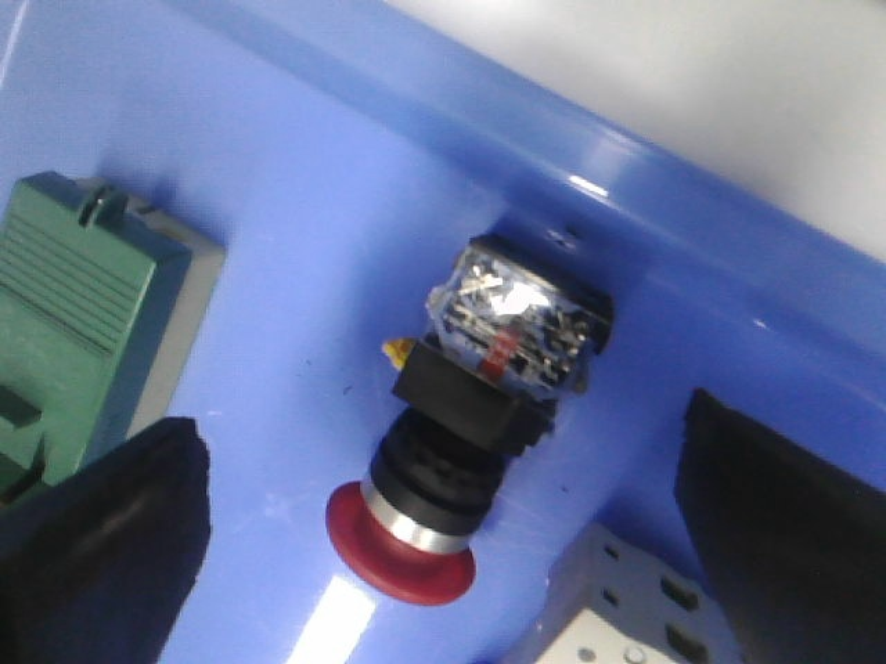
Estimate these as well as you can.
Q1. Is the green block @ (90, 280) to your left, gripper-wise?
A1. Yes

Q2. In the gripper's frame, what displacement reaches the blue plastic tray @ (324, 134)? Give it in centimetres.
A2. 2.6 centimetres to the left / 5.3 centimetres up / 6.6 centimetres forward

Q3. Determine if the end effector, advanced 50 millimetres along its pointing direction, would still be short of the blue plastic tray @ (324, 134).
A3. Yes

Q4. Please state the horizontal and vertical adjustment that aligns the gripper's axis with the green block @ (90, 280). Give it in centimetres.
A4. 7.4 centimetres to the left / 2.5 centimetres up

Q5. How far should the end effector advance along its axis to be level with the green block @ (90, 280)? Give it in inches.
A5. Approx. 1.7 inches

